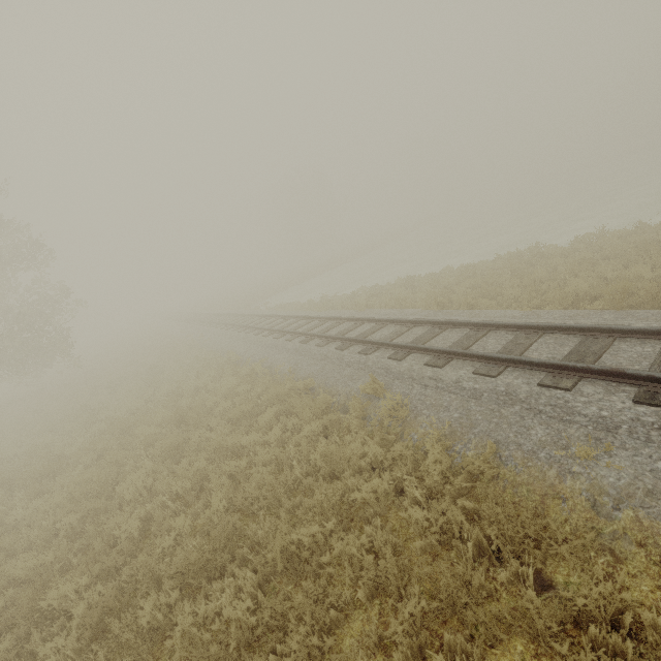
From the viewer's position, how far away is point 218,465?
734 centimetres

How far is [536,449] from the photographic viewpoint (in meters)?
4.59

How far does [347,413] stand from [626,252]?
1147 centimetres

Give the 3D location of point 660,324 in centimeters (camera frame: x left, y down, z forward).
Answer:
(-610, -11, 611)

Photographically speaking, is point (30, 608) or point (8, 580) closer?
point (30, 608)

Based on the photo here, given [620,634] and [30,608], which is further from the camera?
[30,608]

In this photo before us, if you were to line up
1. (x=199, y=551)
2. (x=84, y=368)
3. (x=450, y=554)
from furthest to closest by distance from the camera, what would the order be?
(x=84, y=368), (x=199, y=551), (x=450, y=554)

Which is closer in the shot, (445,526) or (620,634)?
(620,634)

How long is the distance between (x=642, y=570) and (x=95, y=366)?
105 ft

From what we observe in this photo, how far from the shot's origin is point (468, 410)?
585 cm

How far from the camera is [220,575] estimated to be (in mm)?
4793

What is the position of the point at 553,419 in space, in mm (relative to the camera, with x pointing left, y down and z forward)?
(-3362, 1349, 4992)

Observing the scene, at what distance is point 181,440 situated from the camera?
8.51 metres

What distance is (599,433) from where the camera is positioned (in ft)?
14.7

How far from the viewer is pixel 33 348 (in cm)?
1891

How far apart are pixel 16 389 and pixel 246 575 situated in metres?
33.9

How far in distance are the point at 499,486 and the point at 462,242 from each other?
3018 centimetres

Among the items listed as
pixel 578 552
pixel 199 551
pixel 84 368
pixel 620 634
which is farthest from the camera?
pixel 84 368

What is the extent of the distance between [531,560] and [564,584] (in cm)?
60
